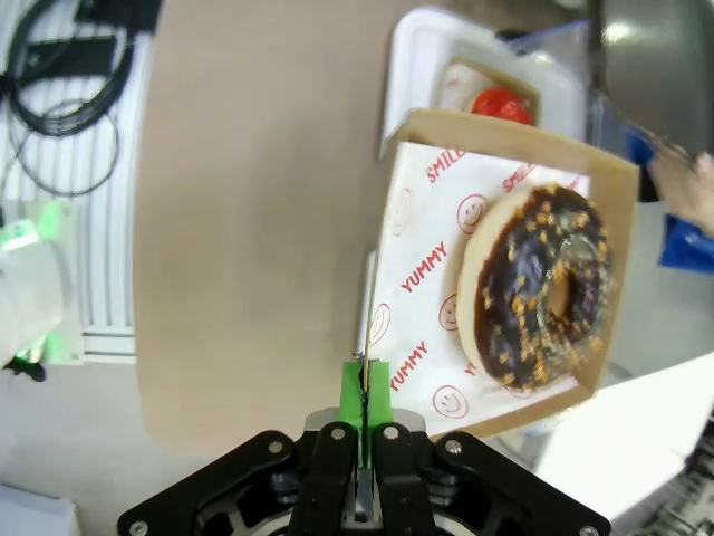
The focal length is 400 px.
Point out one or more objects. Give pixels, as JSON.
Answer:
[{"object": "chocolate donut", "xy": [541, 290]}, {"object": "cardboard box", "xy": [508, 136]}]

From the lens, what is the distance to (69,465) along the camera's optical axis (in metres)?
1.18

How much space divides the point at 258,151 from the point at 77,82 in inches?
12.30

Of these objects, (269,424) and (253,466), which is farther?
(269,424)

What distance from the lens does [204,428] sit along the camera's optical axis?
17.41 inches

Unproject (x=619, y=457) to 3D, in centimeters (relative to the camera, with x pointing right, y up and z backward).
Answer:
(71.4, -49.1, -85.8)

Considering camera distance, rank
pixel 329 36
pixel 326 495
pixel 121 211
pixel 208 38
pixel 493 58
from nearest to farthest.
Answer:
pixel 326 495
pixel 208 38
pixel 329 36
pixel 493 58
pixel 121 211

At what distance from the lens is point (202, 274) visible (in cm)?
40.1

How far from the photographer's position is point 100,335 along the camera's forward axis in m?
0.51

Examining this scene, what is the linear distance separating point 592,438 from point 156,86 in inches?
40.27

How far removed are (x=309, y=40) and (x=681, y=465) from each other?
76.94 inches

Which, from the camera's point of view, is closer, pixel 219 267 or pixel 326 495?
pixel 326 495

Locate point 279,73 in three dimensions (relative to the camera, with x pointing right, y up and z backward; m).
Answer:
(-0.081, 0.211, -0.376)

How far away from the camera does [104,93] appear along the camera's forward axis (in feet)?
1.39

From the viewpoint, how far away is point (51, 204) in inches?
17.01

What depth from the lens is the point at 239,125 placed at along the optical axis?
1.237 feet

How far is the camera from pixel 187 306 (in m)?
0.40

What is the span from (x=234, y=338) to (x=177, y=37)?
33.1 centimetres
